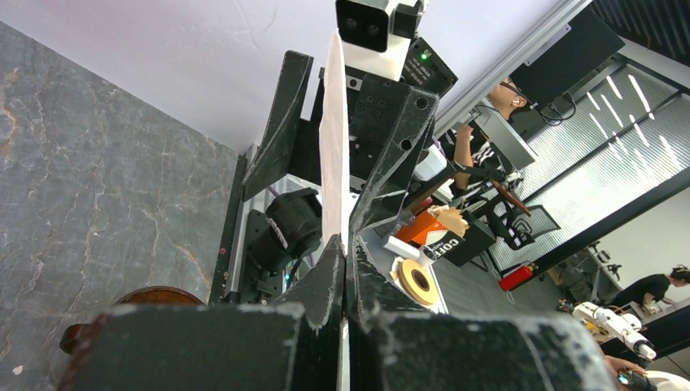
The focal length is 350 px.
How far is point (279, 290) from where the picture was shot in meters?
0.540

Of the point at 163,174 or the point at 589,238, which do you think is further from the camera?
the point at 589,238

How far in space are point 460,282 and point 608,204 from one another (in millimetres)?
1910

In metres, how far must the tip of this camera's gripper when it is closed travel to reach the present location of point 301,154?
0.168

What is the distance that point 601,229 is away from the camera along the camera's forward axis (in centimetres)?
364.5

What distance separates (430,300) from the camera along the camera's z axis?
812 millimetres

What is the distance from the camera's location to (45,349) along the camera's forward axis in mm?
318

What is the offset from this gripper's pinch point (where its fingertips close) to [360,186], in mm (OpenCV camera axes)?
(10, -26, 147)

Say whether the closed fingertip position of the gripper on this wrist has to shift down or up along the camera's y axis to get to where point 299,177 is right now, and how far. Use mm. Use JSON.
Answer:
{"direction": "up", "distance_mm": 35}

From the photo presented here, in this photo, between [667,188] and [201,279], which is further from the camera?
[667,188]

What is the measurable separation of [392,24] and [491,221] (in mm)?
3864

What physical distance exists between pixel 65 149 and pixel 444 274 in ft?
9.675

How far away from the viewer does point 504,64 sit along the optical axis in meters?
0.720

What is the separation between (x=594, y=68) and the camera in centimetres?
78.6

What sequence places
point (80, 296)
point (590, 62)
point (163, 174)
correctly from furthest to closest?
1. point (590, 62)
2. point (163, 174)
3. point (80, 296)

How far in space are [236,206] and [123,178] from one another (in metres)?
0.178

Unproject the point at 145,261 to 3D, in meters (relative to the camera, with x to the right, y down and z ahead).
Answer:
(-0.257, 0.082, 0.437)

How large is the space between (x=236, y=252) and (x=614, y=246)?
424.1 centimetres

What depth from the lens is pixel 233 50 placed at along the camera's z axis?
641 millimetres

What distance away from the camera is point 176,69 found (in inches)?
25.38

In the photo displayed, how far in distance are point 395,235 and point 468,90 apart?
401 millimetres

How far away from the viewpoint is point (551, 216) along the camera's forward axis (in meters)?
3.655

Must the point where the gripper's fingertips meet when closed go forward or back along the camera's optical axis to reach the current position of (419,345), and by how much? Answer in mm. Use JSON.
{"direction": "back", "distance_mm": 118}

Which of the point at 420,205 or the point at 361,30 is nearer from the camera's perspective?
the point at 361,30

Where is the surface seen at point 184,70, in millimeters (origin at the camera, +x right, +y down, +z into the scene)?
(-309, -234, 648)

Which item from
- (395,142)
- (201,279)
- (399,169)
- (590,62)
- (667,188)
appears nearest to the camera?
(395,142)

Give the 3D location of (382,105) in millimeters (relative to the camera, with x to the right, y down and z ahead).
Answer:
(25, -70, 272)
